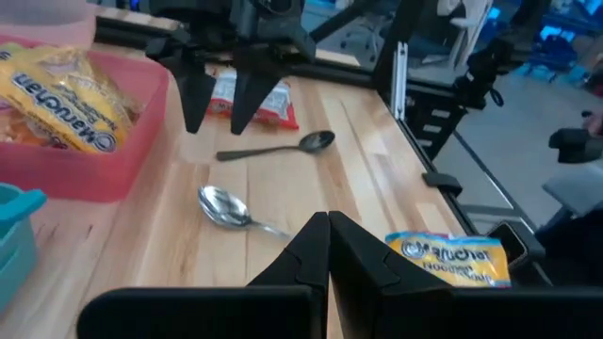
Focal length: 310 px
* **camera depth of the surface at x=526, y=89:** 4.14 m
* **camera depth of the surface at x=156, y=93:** 0.34 m
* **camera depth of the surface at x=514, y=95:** 3.84 m
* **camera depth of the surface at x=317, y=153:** 0.44 m
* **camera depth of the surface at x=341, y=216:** 0.10 m
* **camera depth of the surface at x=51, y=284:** 0.23 m
